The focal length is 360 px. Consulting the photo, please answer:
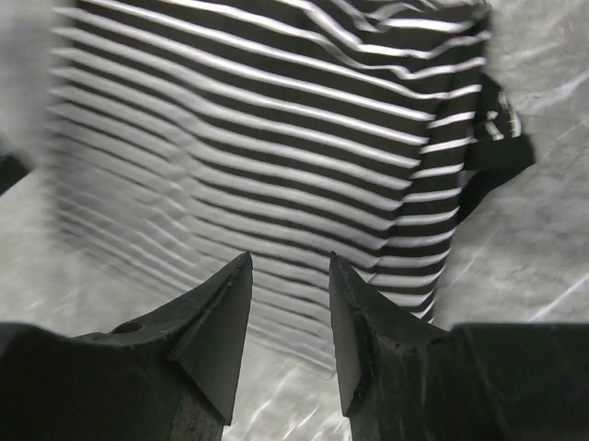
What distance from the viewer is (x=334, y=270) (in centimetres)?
12.5

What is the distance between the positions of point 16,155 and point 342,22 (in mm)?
202

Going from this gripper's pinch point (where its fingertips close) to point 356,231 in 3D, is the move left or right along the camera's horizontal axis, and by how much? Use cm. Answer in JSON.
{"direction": "right", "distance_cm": 3.5}

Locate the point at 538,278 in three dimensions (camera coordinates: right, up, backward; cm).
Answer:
(11.1, -2.8, -16.8)

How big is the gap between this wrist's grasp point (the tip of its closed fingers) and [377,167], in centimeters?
6.6

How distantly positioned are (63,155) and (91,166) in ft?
0.091

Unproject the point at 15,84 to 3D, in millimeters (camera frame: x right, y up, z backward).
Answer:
(-205, 97, -256)

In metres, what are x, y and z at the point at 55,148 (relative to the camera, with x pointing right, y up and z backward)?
(-0.182, 0.052, -0.265)

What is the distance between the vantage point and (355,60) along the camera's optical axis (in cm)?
16.2

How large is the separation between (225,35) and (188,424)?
0.174 metres

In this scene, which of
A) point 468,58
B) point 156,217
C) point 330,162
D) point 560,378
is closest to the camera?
point 560,378

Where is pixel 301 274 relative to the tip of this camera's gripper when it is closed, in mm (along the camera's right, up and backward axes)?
(5, -15, -70)

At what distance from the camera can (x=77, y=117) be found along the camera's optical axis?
244 mm

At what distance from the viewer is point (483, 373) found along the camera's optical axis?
3.1cm

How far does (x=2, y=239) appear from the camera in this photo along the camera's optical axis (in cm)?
34.2

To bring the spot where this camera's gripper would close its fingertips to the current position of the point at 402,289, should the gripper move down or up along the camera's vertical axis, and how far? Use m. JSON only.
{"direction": "down", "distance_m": 0.020}

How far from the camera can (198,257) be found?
0.249 metres

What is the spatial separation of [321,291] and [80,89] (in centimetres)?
20.3

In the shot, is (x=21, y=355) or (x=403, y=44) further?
(x=403, y=44)

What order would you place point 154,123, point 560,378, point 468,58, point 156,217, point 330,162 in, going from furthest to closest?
point 156,217
point 154,123
point 330,162
point 468,58
point 560,378

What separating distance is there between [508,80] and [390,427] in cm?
14.3

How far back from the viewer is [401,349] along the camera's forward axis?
1.66 inches

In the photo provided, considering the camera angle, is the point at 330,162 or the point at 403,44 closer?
the point at 403,44

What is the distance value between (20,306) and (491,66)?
468mm

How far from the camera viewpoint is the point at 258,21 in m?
0.172

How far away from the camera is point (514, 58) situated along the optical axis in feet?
0.463
